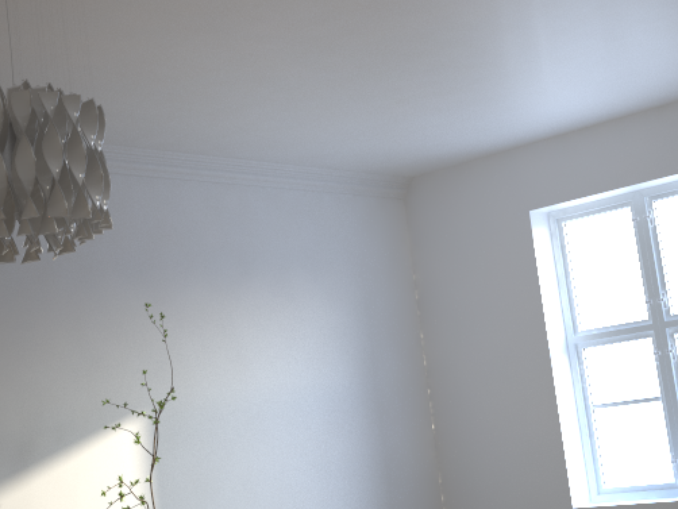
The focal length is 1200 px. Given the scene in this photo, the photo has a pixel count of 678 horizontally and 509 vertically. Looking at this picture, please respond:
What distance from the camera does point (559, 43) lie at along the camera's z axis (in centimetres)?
503

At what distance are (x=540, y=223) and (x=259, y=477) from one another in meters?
2.19

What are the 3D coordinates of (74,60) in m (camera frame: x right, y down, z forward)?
(-0.99, -0.73, 4.59)

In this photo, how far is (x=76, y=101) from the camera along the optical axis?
7.99 ft

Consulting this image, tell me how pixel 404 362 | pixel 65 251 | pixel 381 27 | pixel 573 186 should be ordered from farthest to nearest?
pixel 404 362
pixel 573 186
pixel 381 27
pixel 65 251

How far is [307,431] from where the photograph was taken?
6.66 m

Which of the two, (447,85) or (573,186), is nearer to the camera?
(447,85)

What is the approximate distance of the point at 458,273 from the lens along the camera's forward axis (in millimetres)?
7321

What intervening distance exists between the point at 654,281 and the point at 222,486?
102 inches

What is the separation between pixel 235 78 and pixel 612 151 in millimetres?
2505

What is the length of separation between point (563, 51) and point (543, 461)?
2.70 m

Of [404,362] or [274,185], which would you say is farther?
[404,362]

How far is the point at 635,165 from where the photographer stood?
6494 millimetres

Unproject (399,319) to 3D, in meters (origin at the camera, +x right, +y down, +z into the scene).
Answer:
(0.37, 0.40, 7.39)

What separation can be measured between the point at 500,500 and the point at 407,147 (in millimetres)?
2153

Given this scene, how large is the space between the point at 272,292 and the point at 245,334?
32cm

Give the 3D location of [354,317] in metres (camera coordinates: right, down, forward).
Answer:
(0.10, 0.37, 7.10)

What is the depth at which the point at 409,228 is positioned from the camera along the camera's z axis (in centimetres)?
760

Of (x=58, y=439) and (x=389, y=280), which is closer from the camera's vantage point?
(x=58, y=439)

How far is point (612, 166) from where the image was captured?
6592 millimetres

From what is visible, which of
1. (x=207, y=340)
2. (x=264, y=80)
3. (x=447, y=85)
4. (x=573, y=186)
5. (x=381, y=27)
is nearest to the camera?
(x=381, y=27)

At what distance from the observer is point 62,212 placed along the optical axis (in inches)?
92.9

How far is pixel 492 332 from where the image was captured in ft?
23.4
